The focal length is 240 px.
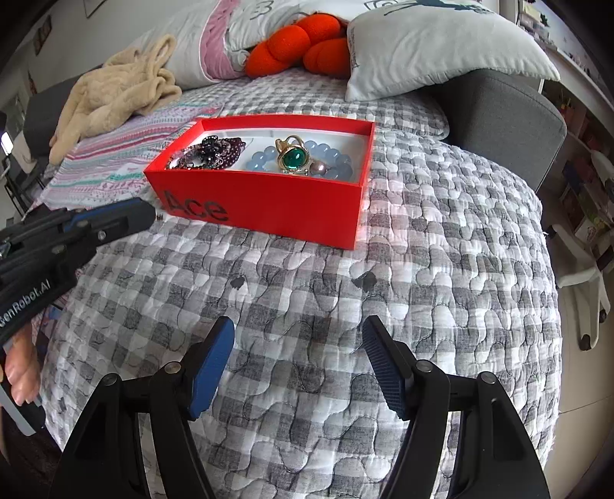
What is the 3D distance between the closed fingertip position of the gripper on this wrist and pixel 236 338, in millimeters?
43

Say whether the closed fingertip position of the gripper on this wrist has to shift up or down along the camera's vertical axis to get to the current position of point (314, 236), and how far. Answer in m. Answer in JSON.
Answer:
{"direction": "up", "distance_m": 0.052}

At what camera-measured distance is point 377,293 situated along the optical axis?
0.143 m

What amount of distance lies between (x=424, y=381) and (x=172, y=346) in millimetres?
146

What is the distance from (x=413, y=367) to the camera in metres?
0.072

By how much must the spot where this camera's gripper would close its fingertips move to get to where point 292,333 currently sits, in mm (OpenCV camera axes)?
(-6, 7, 6)

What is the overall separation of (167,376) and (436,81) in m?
0.455

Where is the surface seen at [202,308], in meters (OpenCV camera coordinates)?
(-0.066, 0.033, 0.149)

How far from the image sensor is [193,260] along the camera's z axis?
0.172m

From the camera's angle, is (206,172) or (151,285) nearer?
(206,172)

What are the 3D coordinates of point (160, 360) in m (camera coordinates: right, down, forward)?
(-0.093, 0.068, 0.127)

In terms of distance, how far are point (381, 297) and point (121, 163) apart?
607mm

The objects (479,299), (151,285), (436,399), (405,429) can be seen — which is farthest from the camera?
(151,285)

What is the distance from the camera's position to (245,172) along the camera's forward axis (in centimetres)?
13.2

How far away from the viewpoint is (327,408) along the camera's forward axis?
107 millimetres

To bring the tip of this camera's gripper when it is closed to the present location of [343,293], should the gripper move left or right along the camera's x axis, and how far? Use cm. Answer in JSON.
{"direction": "right", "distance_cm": 2.6}

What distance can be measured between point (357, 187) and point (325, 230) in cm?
4.5

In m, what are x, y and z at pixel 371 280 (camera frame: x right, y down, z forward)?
(0.046, 0.014, 0.149)

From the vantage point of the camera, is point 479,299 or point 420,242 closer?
point 479,299

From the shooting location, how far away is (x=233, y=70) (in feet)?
1.946

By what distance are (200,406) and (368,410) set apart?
87mm

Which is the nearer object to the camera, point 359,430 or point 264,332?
point 359,430

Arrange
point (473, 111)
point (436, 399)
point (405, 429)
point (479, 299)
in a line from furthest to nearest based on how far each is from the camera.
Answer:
point (473, 111) > point (479, 299) > point (405, 429) > point (436, 399)

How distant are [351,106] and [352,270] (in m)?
0.326

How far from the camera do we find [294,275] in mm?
157

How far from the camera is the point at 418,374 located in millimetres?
68

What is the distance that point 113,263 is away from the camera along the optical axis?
17.7cm
